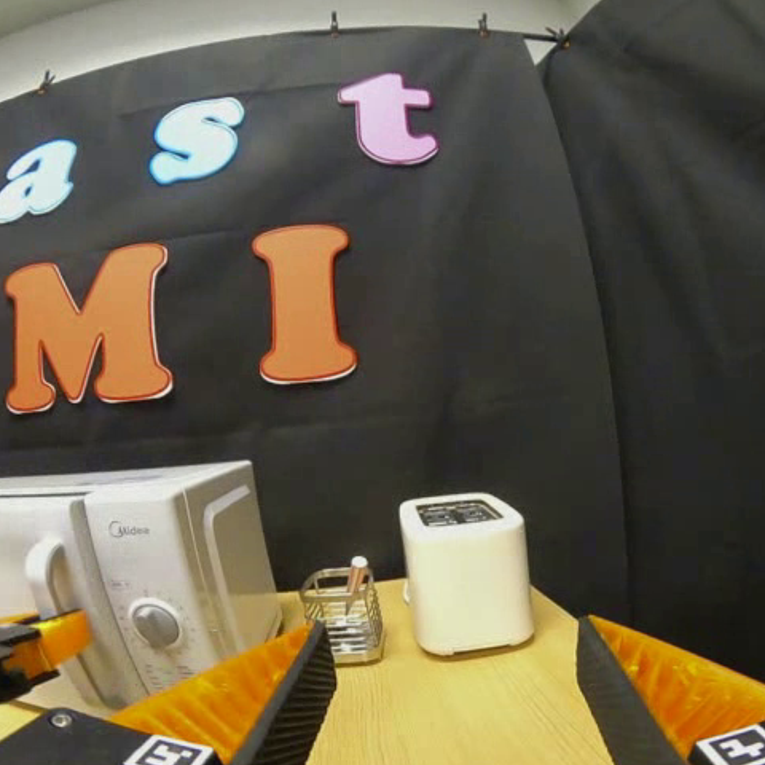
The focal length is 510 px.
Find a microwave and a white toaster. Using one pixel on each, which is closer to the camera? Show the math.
Microwave: pixel (123, 564), depth ~ 30.6 cm
White toaster: pixel (467, 574), depth ~ 46.9 cm
Depths: 30.6 < 46.9
Closer to the camera: microwave
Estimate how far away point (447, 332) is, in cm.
83.2
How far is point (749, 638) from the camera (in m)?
0.59
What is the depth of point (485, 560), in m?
0.47
